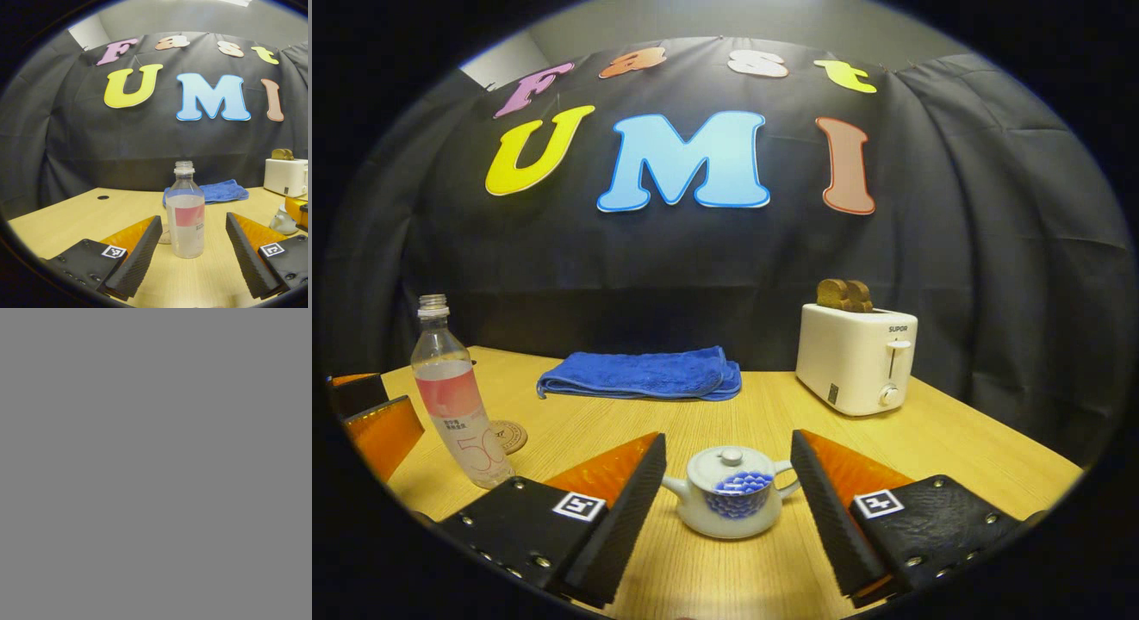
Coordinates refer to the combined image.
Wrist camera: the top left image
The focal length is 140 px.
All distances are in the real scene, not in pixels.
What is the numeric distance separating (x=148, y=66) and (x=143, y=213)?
0.871m

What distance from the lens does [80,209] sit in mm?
463

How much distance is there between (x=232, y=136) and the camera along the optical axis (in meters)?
0.576

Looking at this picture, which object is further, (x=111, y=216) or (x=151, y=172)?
(x=151, y=172)

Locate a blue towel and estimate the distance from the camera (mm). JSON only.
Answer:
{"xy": [216, 191], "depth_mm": 525}

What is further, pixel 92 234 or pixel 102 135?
pixel 102 135

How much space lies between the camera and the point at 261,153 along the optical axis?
0.539 meters

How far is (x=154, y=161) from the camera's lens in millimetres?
669

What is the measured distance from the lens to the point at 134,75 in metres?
0.705

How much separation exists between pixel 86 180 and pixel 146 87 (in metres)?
0.709

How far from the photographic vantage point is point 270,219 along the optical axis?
23.7 cm

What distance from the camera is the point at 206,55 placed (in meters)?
0.599

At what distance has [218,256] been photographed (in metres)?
0.172

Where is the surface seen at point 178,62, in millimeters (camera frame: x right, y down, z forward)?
(97, -621, 641)

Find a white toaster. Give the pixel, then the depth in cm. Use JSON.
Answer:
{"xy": [287, 176], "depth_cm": 34.7}

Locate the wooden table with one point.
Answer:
[66, 217]

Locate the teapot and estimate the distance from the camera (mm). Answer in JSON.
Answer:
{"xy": [282, 221], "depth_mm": 158}

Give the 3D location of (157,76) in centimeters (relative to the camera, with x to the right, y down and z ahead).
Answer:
(-1.1, -49.9, 66.8)

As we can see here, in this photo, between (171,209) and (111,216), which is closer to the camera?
(171,209)

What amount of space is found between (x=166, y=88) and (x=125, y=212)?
0.682 m

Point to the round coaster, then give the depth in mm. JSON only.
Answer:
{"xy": [165, 236], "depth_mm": 277}

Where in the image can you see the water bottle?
(185,209)

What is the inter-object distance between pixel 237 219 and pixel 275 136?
28.68 inches
